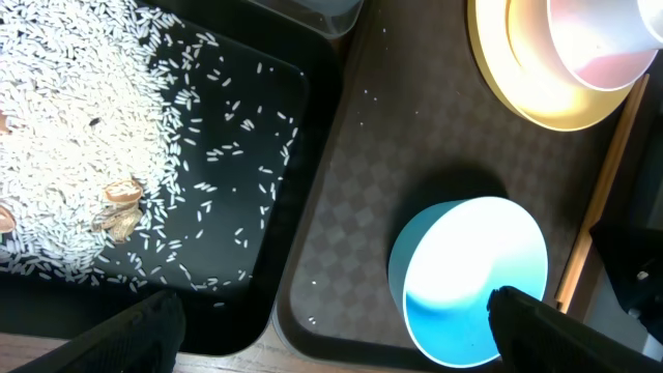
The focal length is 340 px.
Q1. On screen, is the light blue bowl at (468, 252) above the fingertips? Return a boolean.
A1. True.

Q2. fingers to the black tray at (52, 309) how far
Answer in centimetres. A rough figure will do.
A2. Approx. 18 centimetres.

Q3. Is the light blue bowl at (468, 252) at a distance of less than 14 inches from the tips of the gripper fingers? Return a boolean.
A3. True

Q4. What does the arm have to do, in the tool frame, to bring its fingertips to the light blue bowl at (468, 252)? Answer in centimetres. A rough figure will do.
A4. 11 centimetres right, 10 centimetres down and 15 centimetres forward.

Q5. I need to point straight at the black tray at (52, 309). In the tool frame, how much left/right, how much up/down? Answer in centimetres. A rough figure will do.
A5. 15 centimetres left and 7 centimetres down.

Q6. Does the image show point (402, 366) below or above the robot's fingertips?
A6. Below.

